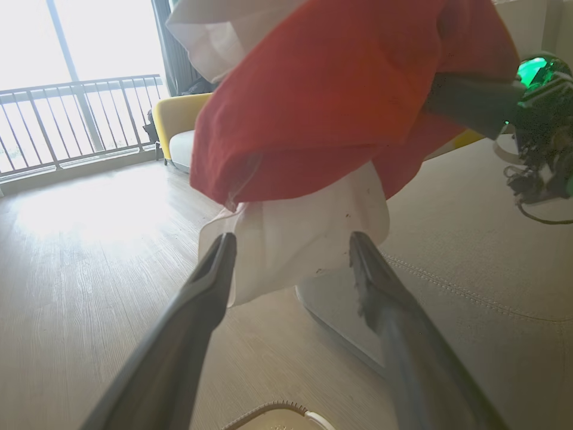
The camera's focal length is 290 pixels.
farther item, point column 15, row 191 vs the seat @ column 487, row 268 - Point column 15, row 191
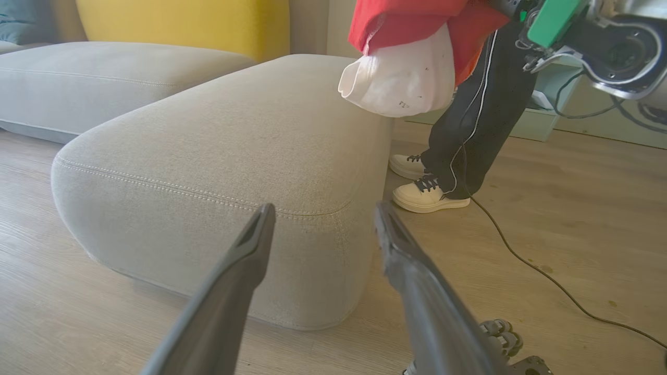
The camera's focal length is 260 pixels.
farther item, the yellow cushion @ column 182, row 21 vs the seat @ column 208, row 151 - The yellow cushion
